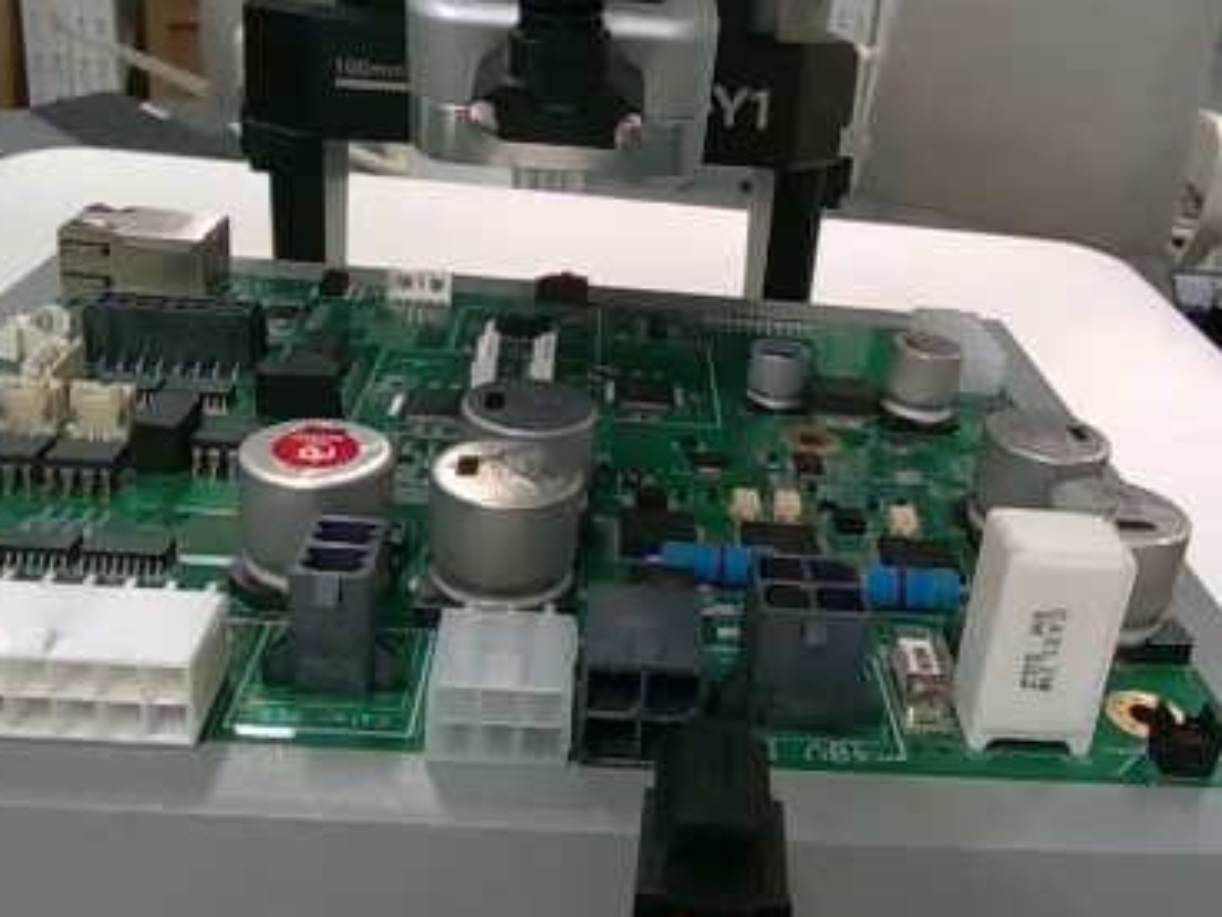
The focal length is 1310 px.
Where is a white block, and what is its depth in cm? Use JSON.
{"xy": [1041, 616], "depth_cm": 13.1}
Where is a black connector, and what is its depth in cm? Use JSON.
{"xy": [655, 656], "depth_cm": 13.5}
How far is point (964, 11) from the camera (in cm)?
173.2
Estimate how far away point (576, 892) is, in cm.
12.5
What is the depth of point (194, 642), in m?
0.128
